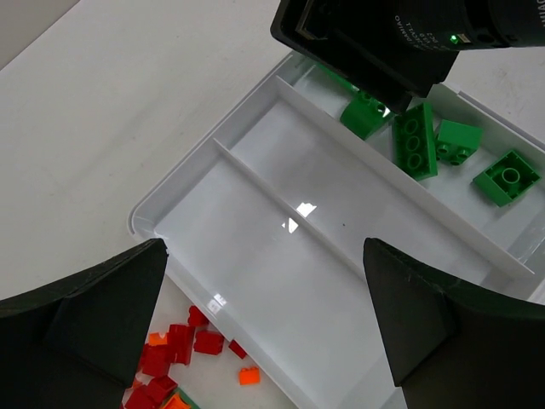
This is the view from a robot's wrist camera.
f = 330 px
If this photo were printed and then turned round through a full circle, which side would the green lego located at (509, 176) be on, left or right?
Right.
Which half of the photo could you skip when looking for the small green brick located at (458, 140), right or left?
Left.
